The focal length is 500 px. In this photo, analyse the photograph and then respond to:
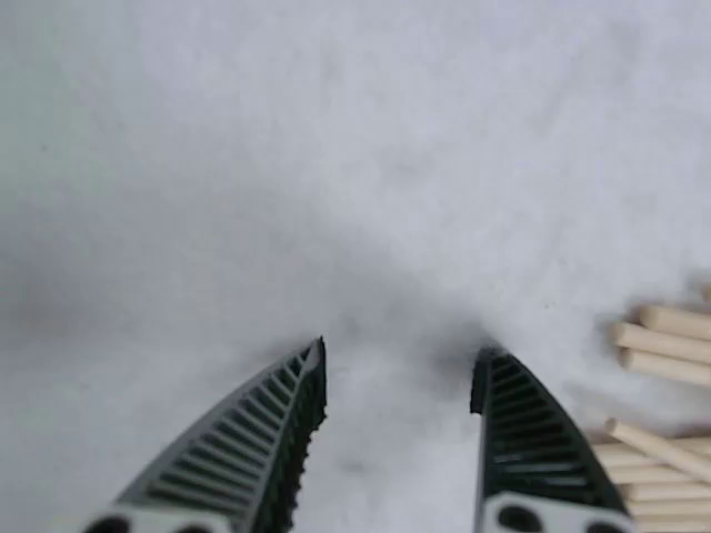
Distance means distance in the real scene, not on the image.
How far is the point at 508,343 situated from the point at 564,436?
0.131ft

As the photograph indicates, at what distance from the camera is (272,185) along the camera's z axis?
0.12 metres

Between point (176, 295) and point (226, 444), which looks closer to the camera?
point (226, 444)

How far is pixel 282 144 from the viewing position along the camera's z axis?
0.11 meters

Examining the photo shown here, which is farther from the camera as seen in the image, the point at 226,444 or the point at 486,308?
the point at 486,308

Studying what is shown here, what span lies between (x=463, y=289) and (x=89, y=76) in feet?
0.32

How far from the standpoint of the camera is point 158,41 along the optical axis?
0.351ft

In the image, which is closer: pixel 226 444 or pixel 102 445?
pixel 226 444

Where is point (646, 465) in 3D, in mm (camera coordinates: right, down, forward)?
(75, 51, 129)

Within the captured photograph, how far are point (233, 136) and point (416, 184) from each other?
43 millimetres

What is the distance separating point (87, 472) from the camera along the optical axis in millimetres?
144

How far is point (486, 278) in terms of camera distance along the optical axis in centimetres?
12.4

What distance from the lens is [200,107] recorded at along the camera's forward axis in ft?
0.36

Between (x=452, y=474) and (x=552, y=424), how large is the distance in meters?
0.06

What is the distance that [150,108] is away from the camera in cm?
11.1

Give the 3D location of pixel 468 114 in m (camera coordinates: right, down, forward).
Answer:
(0.025, -0.034, 0.111)

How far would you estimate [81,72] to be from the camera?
109 mm

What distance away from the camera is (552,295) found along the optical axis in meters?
0.12

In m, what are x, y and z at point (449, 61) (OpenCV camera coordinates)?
(0.020, -0.044, 0.108)

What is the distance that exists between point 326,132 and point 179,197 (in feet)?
0.12

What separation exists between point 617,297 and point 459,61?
0.07 metres
